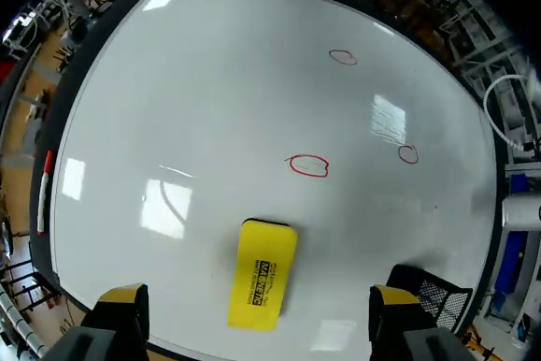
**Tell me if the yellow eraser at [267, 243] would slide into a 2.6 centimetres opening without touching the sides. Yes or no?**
No.

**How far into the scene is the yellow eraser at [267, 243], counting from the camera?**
Approximately 16 centimetres.

